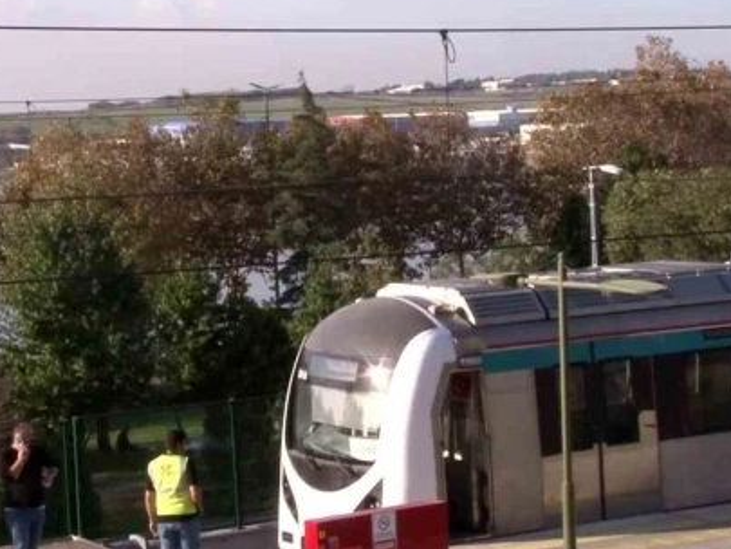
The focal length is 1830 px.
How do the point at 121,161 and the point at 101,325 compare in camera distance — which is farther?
the point at 121,161

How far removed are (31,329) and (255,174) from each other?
64.5 ft

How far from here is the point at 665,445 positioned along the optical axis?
62.4ft

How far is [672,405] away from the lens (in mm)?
19060

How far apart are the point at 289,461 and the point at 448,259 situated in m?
39.7

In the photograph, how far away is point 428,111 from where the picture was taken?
72.7 m

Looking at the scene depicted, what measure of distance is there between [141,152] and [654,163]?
652 inches

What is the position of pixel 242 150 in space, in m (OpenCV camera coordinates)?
(-4.03, -4.06, 60.33)

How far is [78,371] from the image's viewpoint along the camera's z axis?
130ft

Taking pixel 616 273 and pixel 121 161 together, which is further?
pixel 121 161

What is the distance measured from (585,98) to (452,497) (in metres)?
48.4

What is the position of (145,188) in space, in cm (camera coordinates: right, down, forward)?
(-682, -266, 5705)

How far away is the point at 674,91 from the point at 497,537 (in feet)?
167

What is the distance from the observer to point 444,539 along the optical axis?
45.5ft

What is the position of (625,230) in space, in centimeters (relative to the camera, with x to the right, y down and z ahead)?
(703, -120, 4944)

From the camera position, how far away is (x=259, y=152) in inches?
2355

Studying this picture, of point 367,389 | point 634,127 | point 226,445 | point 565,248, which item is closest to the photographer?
point 367,389

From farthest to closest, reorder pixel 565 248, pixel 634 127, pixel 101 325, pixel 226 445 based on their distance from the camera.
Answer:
1. pixel 634 127
2. pixel 565 248
3. pixel 101 325
4. pixel 226 445

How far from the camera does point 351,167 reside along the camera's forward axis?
2360 inches

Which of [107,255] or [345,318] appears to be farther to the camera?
[107,255]

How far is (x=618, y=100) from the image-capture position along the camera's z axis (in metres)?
65.5

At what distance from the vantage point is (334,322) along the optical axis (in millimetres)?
18418

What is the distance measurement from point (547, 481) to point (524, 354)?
130cm
